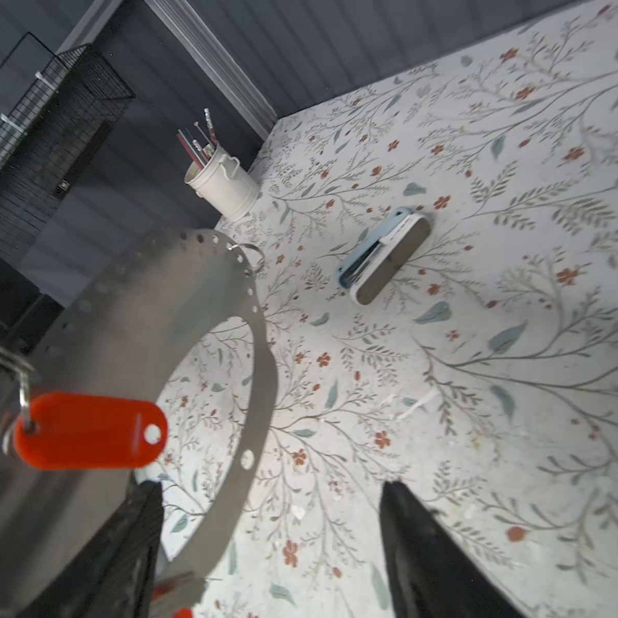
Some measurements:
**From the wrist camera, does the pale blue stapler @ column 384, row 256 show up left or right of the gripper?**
right

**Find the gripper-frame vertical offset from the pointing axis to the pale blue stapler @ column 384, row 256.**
down: 3.2 centimeters

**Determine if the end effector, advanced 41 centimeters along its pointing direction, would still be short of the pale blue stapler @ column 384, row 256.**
no

